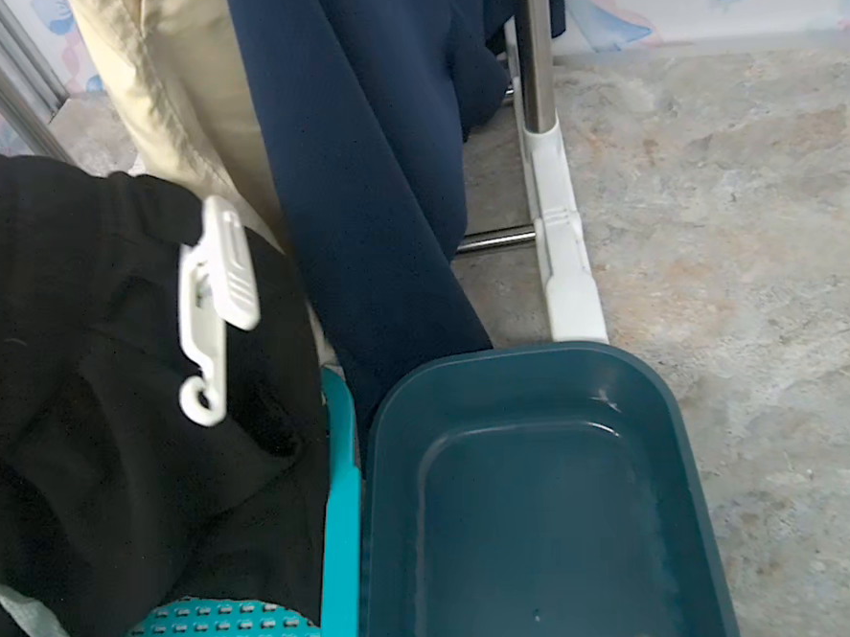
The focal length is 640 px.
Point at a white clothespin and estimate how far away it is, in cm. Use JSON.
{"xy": [213, 298], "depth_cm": 20.3}
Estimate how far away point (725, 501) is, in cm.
35.9
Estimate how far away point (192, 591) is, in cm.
37.6
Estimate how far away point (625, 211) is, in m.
0.488
